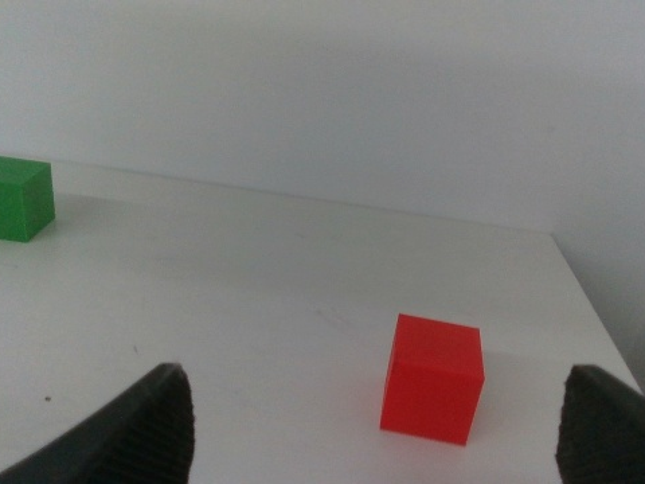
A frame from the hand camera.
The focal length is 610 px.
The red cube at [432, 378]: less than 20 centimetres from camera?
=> No
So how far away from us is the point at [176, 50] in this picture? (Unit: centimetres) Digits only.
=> 59.1
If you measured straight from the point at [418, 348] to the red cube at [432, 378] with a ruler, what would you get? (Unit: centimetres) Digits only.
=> 1.9
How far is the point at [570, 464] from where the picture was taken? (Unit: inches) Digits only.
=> 4.4
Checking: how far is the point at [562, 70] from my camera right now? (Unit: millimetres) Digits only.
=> 576
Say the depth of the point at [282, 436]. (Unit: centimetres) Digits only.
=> 33.3
